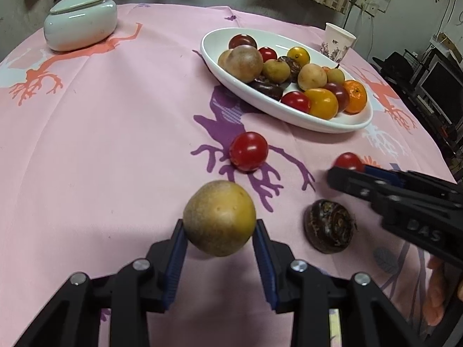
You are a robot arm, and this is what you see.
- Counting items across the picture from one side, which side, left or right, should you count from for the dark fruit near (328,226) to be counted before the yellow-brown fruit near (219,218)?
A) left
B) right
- B)
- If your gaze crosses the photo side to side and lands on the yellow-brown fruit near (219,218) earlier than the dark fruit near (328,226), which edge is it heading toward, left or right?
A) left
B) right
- B)
